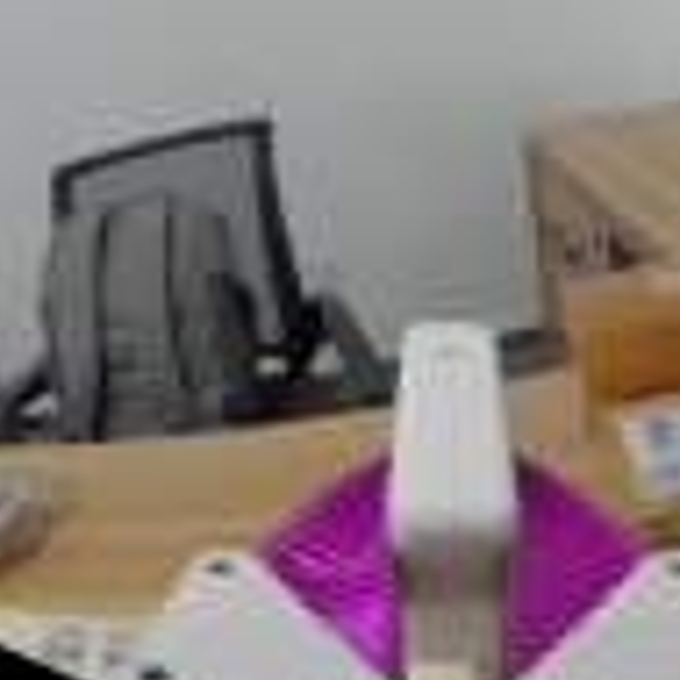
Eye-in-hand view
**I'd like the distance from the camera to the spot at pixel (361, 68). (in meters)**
1.354 meters

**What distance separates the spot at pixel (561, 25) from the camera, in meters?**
1.295 meters

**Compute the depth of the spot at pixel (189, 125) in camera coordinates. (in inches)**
55.6 inches

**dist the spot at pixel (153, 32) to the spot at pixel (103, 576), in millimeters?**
1290 millimeters

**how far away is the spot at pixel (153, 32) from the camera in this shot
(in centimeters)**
129.8 centimeters

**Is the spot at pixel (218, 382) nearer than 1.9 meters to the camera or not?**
Yes

